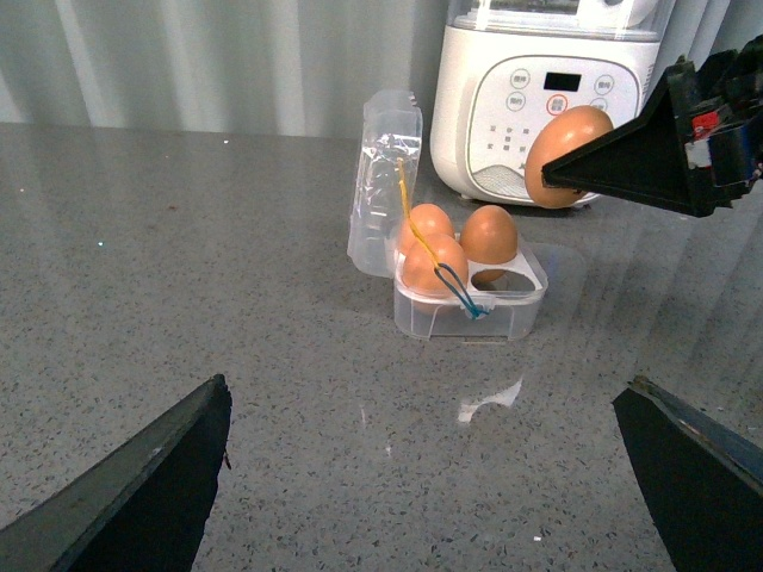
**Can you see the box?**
yes

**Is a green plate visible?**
no

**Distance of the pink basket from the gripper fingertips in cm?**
not in frame

